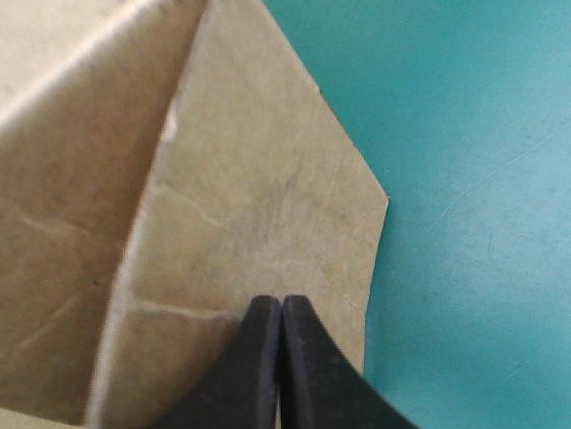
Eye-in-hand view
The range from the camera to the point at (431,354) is 9.7 inches.
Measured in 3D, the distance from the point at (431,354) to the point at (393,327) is 0.8 inches.
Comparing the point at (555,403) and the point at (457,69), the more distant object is the point at (457,69).
